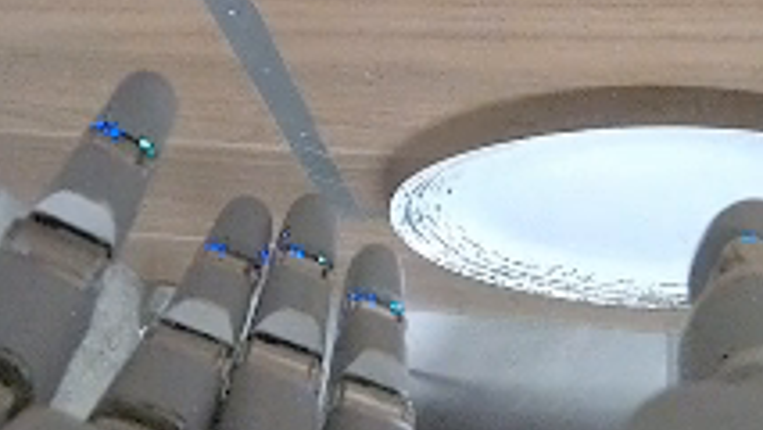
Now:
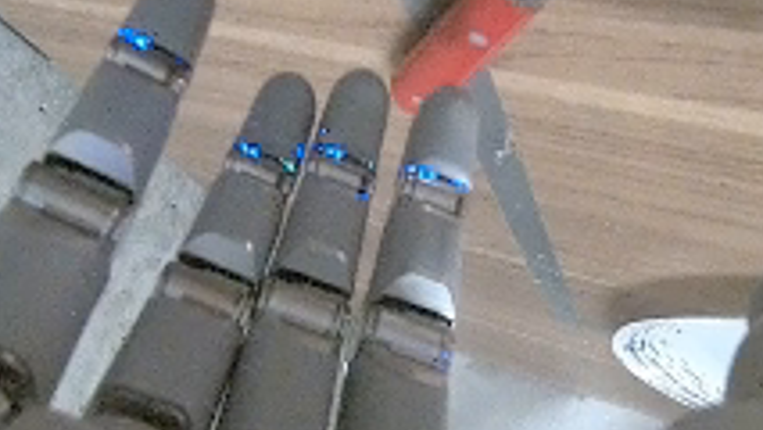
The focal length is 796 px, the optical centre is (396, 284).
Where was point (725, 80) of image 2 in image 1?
out of view
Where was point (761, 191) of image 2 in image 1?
out of view
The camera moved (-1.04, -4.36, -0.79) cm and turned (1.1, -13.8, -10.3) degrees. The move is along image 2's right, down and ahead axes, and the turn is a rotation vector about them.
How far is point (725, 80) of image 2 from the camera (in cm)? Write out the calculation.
In image 1: out of view, so can't triangulate
Depth ≈ 19.5 cm
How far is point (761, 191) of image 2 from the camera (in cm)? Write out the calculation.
In image 1: out of view, so can't triangulate
Depth ≈ 24.1 cm
